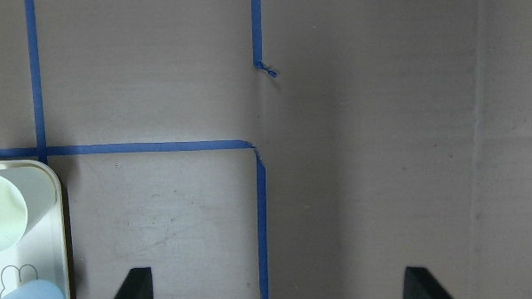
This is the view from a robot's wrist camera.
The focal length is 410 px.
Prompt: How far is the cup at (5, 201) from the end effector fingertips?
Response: 40.8 centimeters

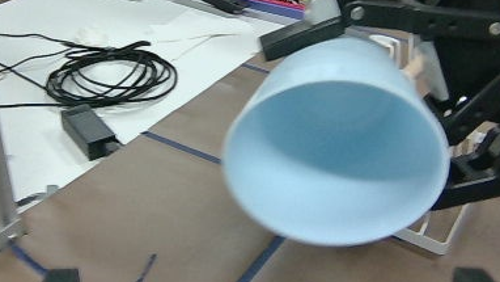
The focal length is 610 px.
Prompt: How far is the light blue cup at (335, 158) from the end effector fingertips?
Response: 13.9 centimeters

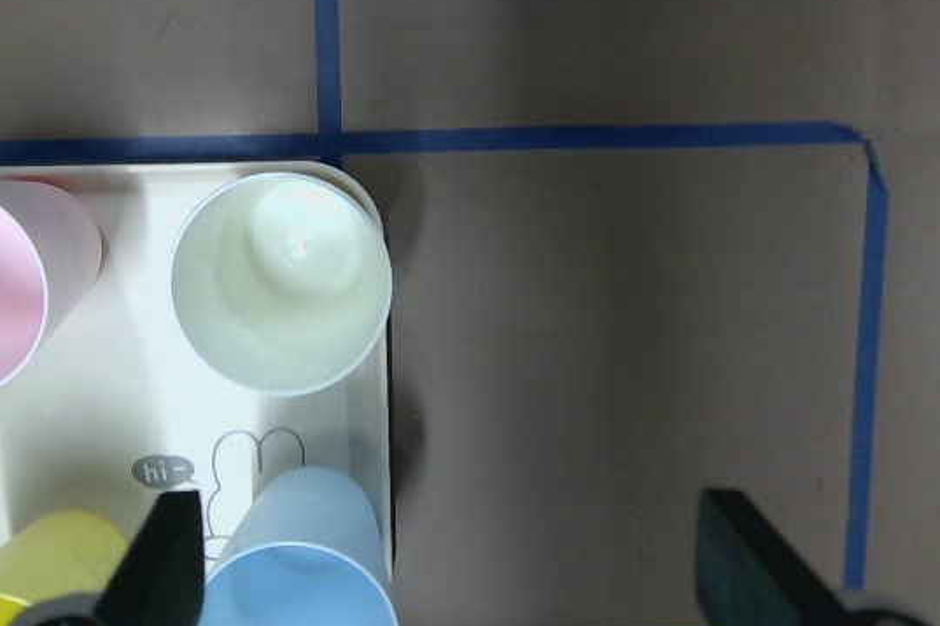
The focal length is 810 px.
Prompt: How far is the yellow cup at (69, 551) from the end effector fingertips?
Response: 24.0 centimeters

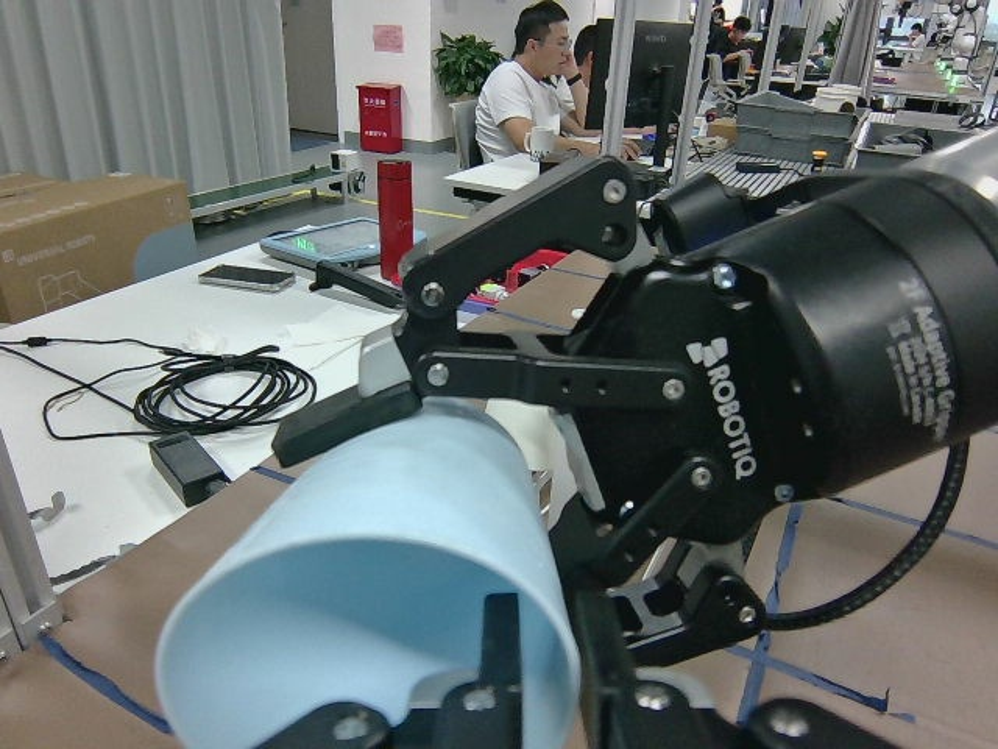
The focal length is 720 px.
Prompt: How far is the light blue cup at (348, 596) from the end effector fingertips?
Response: 6.2 centimeters

